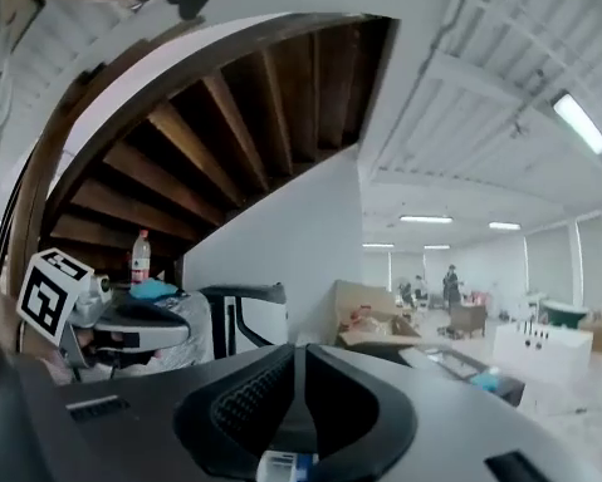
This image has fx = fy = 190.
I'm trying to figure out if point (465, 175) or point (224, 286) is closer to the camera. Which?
Point (224, 286) is in front.
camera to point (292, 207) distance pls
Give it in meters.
Around 1.76 metres.
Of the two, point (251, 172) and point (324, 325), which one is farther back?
That's point (324, 325).
